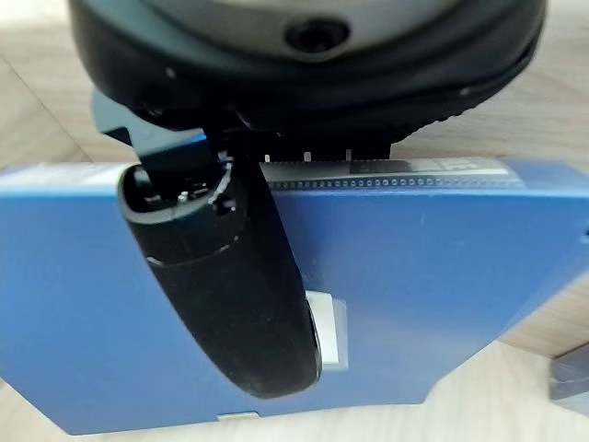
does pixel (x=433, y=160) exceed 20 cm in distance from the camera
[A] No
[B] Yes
A
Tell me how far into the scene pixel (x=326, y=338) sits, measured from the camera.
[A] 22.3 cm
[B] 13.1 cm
B
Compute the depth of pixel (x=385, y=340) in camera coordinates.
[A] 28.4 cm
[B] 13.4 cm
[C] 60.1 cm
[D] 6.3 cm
B
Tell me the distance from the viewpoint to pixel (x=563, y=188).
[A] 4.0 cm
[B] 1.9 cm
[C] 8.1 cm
C
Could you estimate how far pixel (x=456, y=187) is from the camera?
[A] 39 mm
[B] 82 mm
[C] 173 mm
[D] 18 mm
B
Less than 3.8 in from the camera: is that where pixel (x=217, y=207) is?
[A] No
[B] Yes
B
